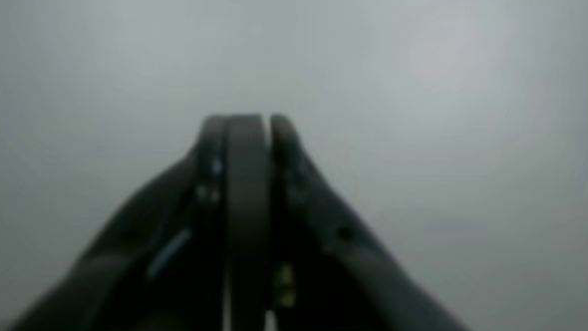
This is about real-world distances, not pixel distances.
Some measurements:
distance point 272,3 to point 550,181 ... 9 centimeters
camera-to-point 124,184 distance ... 16 centimeters
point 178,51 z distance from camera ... 16 centimeters
